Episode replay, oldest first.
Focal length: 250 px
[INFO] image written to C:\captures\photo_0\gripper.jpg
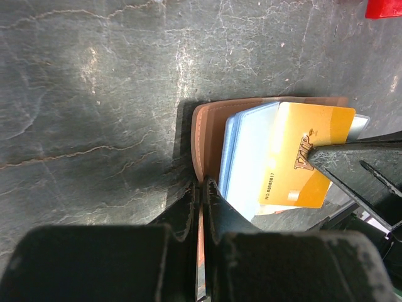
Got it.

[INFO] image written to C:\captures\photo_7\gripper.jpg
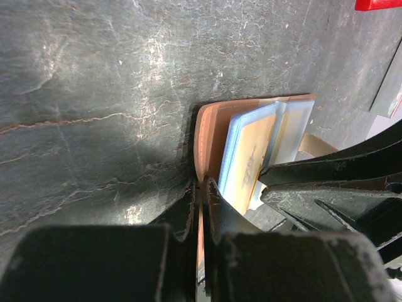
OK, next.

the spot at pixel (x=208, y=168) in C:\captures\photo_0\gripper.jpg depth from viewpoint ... 144 mm
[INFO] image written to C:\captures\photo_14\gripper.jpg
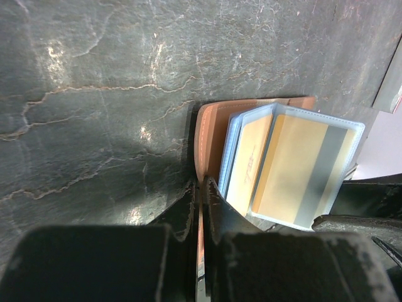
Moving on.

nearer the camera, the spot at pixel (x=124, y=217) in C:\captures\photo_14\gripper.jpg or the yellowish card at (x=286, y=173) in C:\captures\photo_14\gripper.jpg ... the spot at pixel (x=124, y=217) in C:\captures\photo_14\gripper.jpg
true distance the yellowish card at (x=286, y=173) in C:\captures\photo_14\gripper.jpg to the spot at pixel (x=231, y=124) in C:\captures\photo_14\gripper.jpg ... 83 mm
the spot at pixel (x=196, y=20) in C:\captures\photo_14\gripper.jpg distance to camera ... 107 mm
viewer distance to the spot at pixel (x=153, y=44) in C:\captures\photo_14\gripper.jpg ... 97 mm
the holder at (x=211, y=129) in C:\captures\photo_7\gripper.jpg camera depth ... 135 mm
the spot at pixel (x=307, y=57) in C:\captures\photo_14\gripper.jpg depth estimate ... 201 mm
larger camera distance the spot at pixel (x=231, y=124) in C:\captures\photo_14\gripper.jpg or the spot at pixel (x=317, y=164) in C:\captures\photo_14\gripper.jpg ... the spot at pixel (x=317, y=164) in C:\captures\photo_14\gripper.jpg
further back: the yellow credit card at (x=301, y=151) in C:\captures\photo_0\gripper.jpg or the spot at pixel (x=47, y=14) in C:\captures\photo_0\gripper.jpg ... the yellow credit card at (x=301, y=151) in C:\captures\photo_0\gripper.jpg
